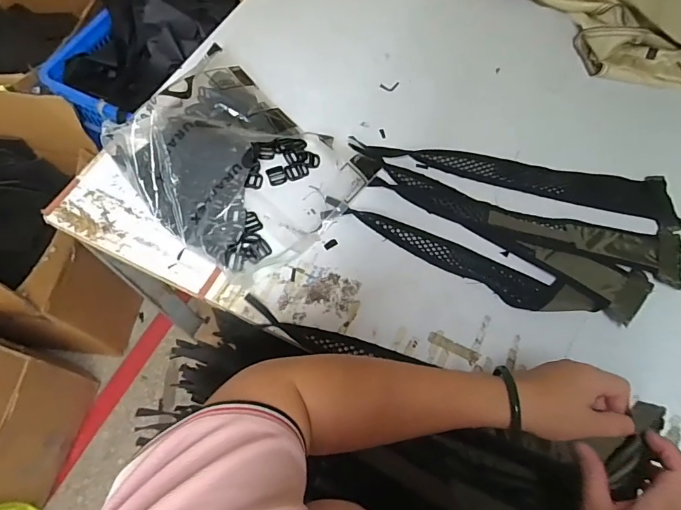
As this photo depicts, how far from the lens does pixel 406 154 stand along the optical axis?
688mm

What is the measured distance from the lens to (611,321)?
0.575 meters

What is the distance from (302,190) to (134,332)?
885 millimetres

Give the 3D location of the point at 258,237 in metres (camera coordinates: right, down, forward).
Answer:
(-0.115, -0.024, 0.622)

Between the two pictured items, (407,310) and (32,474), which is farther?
(32,474)

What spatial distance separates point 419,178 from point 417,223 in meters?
0.071

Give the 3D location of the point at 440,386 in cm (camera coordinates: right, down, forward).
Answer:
(8.6, 11.4, 37.8)

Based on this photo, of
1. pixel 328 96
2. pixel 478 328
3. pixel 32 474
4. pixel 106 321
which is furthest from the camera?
pixel 106 321

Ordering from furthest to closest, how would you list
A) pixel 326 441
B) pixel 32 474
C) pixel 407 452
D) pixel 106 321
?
pixel 106 321 > pixel 32 474 > pixel 407 452 > pixel 326 441

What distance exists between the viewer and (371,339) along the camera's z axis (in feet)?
1.864

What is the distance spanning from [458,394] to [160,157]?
48.9cm

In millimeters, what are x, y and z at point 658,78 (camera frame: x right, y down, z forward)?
(558, -311, 756)

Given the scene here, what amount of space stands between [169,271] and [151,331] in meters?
0.807

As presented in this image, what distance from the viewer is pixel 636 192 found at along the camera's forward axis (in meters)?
0.666

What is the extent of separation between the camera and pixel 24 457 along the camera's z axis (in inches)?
38.37

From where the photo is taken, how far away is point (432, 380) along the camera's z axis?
37.9 centimetres

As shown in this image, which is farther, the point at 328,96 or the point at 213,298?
the point at 328,96

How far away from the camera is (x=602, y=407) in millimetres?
405

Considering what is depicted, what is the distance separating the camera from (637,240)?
2.046 feet

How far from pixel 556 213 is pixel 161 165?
57.4cm

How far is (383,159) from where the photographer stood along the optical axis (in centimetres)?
68.0

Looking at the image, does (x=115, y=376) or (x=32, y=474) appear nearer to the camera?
(x=32, y=474)

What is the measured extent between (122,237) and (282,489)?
1.553 feet
